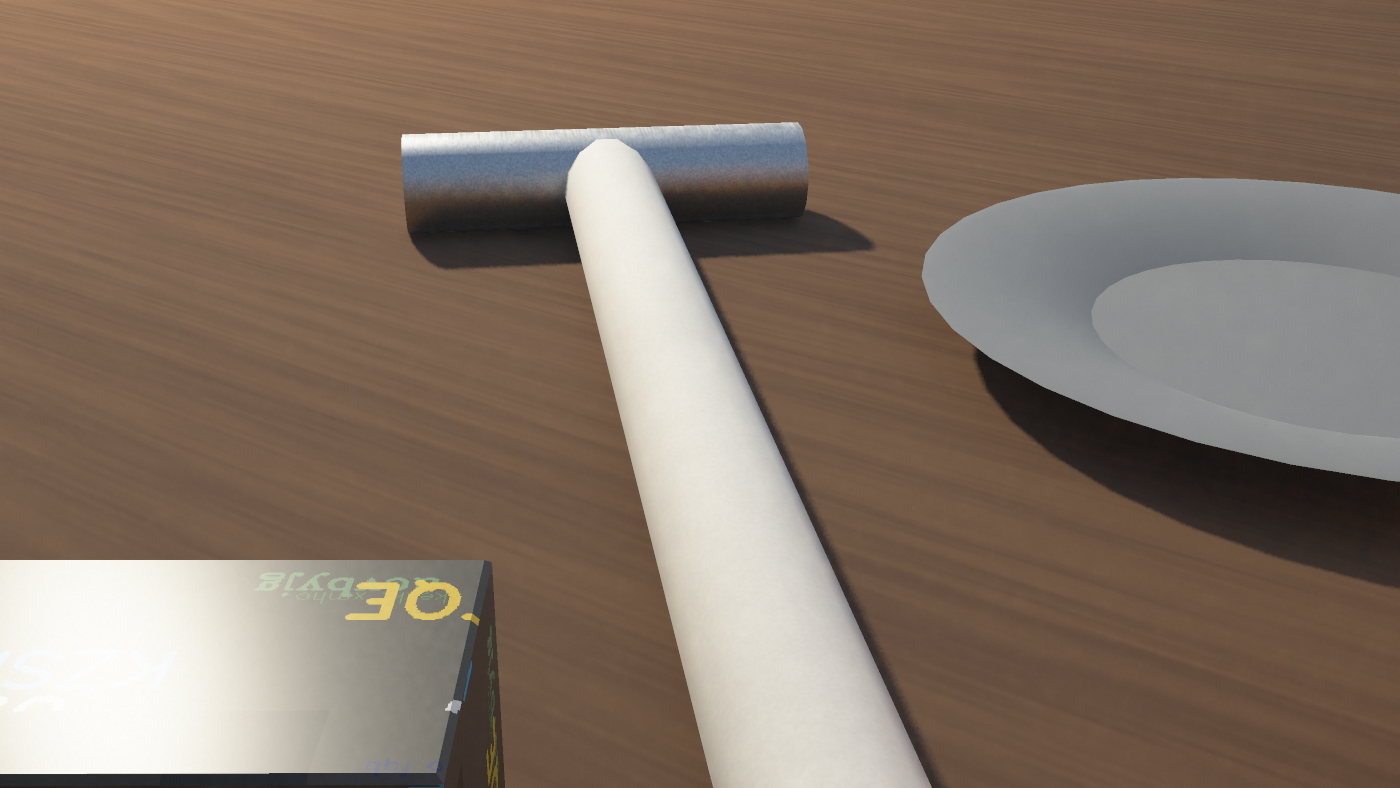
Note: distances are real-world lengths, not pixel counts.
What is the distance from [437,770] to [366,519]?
0.405ft

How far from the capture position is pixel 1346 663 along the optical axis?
224 millimetres

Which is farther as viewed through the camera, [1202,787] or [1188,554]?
[1188,554]

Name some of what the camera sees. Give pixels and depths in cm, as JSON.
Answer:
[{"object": "hammer", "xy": [695, 430], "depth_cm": 23.8}]

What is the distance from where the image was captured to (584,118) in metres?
0.523

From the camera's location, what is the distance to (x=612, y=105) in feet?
1.775

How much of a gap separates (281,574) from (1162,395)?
180 millimetres

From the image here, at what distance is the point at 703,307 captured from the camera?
293 mm

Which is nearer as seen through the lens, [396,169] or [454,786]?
[454,786]

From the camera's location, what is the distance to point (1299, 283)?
0.364 m

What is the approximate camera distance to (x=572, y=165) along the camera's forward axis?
0.395 metres

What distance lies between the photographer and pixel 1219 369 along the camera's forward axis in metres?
0.315

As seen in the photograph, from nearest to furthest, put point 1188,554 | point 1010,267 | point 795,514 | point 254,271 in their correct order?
point 795,514, point 1188,554, point 1010,267, point 254,271

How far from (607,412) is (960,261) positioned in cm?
10.0

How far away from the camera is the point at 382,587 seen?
0.173 m

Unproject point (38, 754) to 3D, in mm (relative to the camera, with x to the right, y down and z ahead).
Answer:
(-65, 36, 145)

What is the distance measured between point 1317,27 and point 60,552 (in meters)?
0.630

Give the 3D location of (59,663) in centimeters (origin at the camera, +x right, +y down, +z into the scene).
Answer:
(-6.9, 2.9, 15.9)
